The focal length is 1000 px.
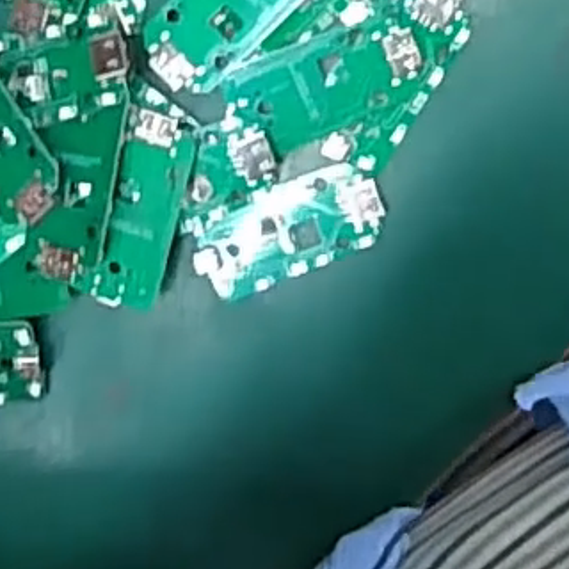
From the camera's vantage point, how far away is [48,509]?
365mm

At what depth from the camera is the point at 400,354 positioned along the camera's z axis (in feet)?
1.123

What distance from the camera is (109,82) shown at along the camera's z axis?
30.6 centimetres

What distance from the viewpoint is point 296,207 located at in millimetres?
327

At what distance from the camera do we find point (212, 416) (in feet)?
1.136

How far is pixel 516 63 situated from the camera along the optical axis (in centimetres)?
31.2

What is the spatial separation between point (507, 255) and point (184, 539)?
14.9 cm

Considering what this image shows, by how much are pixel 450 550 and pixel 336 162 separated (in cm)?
12.5

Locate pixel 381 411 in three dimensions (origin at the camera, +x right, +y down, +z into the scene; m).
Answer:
(0.033, 0.043, 0.346)

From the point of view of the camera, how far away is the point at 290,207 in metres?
0.328

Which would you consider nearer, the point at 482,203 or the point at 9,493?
the point at 482,203

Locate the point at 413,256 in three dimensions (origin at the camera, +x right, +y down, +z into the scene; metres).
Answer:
(0.043, -0.009, 0.333)

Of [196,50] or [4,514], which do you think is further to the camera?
[4,514]

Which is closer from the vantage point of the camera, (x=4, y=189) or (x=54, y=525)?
(x=4, y=189)

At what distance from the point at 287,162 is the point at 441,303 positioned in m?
0.071

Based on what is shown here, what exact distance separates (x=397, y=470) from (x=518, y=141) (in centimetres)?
11.9

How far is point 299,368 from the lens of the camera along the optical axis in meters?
0.343

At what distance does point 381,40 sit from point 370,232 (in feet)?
0.206

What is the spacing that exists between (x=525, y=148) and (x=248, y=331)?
11.0cm

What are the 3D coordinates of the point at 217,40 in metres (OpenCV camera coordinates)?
(-0.021, -0.078, 0.313)

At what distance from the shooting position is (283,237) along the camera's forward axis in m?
0.331
